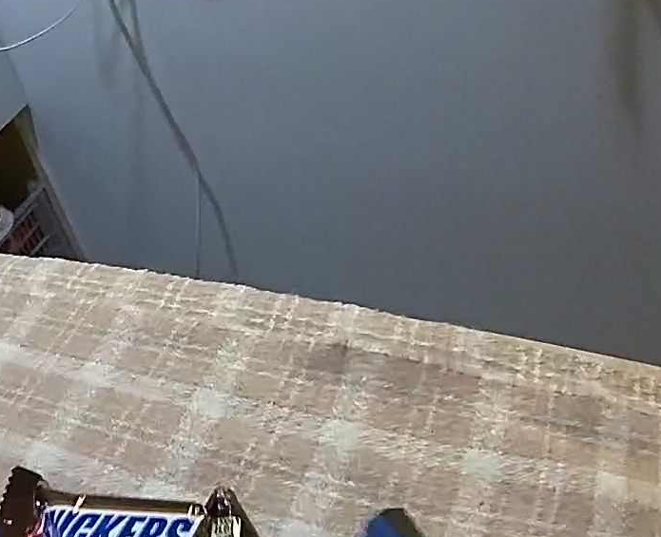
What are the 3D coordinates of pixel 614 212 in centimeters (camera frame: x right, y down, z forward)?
(31.8, -7.1, 59.4)

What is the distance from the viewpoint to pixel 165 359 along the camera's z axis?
214mm

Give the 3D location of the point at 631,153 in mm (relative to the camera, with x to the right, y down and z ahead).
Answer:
(317, -126, 544)

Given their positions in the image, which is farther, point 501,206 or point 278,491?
point 501,206

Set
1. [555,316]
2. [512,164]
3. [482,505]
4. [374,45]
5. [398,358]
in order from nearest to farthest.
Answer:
[482,505], [398,358], [374,45], [512,164], [555,316]

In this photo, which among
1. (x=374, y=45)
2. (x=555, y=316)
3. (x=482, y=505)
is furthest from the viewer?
(x=555, y=316)

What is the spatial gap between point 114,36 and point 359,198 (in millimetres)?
334

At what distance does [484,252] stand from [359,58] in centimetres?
26.4

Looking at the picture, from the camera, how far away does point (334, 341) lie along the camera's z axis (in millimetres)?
214

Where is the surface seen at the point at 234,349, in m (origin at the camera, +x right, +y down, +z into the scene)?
(-0.036, 0.030, 0.215)

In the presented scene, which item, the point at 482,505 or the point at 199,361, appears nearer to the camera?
the point at 482,505

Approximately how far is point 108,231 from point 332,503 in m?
0.76

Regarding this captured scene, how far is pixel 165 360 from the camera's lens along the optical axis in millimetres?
213

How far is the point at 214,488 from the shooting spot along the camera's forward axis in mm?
175

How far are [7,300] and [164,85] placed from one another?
457 millimetres

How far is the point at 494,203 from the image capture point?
636 mm

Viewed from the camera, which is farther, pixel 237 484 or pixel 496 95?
pixel 496 95

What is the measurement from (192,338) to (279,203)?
513 millimetres

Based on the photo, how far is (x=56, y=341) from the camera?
222 mm

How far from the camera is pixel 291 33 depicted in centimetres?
56.0

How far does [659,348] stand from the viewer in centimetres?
69.4

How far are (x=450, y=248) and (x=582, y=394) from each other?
19.98 inches

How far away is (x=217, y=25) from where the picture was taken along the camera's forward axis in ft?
1.87
